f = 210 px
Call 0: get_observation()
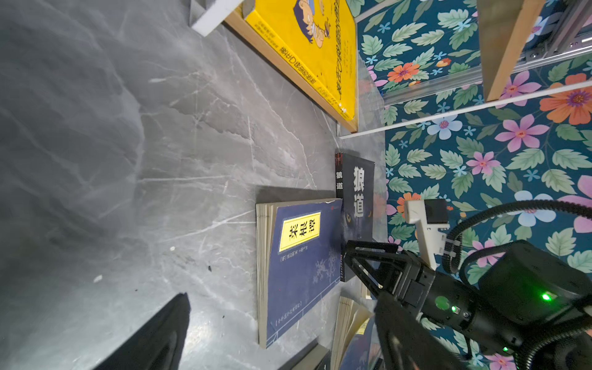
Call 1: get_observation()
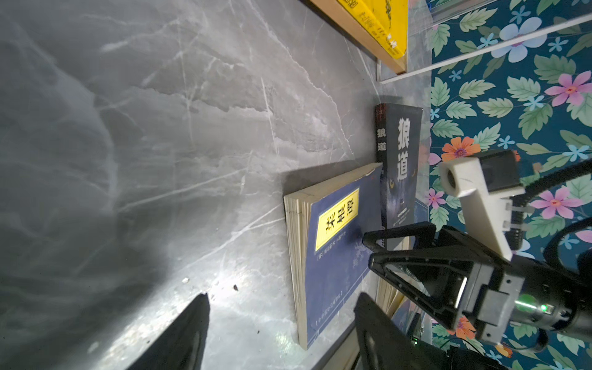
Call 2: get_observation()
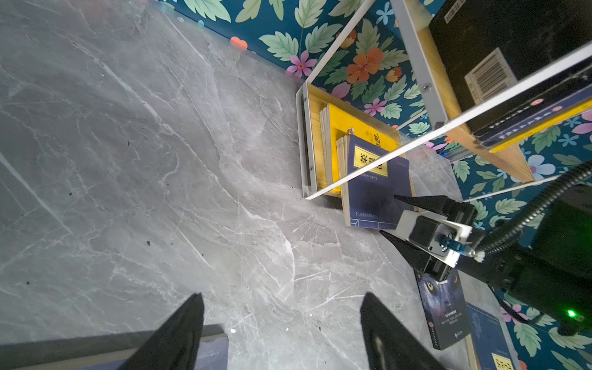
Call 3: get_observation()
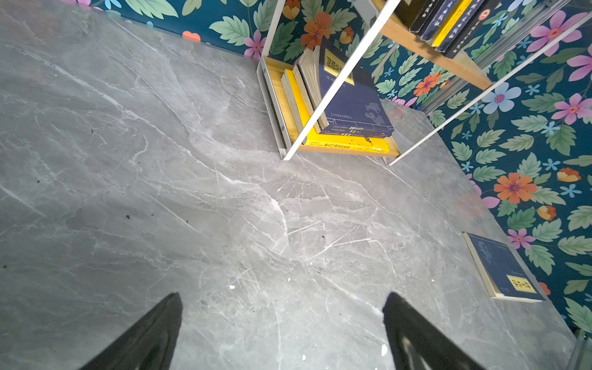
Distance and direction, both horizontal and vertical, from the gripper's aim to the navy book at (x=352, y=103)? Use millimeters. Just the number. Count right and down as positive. (+127, -49)
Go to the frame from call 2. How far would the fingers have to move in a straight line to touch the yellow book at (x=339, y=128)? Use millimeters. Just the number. 309
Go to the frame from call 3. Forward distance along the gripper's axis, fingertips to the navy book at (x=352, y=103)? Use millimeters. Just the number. 328
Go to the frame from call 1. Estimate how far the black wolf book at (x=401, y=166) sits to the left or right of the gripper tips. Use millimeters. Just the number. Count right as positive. +200
